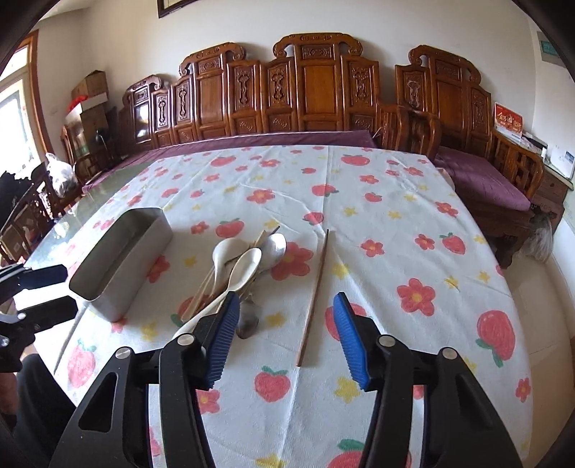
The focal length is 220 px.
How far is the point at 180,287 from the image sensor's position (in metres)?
0.279

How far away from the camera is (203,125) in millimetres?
1274

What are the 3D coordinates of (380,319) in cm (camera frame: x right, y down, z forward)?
(10.4, 8.5, 22.1)

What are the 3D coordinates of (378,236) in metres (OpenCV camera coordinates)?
(0.142, -0.010, 0.319)

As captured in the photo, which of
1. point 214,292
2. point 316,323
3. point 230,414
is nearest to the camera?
point 230,414

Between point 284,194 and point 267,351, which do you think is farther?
point 284,194

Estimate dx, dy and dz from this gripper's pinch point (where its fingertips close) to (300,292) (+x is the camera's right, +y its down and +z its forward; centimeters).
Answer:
(1.6, 2.3, 13.1)

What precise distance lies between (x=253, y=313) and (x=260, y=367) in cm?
6.6

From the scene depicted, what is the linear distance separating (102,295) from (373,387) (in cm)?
30.5

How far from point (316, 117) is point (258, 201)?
3.198ft

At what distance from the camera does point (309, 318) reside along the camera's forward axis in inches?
9.18

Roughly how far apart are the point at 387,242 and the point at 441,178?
0.335m

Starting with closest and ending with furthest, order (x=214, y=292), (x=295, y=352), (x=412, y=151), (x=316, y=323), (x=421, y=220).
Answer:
(x=295, y=352) → (x=316, y=323) → (x=214, y=292) → (x=421, y=220) → (x=412, y=151)

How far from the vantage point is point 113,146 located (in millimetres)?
1345

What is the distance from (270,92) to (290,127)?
0.844 ft

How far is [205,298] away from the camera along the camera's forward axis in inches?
10.15

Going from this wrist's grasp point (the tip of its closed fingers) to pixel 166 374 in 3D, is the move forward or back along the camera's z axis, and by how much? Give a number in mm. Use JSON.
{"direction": "back", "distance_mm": 75}

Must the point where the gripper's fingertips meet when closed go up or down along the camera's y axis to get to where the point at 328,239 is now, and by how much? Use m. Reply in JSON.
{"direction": "up", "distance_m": 0.042}

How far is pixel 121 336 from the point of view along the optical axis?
21.8cm

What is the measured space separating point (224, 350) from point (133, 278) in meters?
0.269

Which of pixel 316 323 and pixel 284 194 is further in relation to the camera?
pixel 284 194

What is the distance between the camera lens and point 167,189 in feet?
1.706

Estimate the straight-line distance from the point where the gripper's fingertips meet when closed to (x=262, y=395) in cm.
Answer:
11.9

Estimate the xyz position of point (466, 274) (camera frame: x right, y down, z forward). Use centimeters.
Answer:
(26.5, 4.6, 24.3)

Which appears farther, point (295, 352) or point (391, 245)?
point (391, 245)

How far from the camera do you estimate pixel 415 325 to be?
208 mm

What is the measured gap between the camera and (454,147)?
3.145 ft
